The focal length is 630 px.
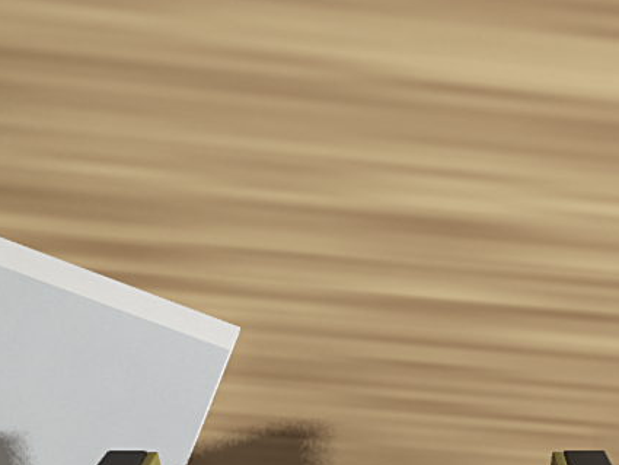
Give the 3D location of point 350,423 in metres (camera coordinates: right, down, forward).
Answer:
(0.009, 0.041, 0.133)

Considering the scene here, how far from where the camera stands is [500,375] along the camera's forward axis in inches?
4.88

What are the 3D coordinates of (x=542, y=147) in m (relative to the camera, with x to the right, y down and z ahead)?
(0.041, -0.015, 0.107)

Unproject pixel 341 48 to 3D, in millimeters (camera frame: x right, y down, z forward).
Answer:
(6, -30, 106)

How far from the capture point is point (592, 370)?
0.396ft

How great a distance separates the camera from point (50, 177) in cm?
12.2

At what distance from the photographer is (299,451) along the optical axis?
137 millimetres

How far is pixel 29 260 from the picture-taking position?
124 mm

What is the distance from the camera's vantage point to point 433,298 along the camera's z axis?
0.393 ft

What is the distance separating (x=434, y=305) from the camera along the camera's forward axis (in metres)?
0.120

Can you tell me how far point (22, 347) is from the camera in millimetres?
125

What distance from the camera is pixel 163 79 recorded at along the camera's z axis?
0.112 metres
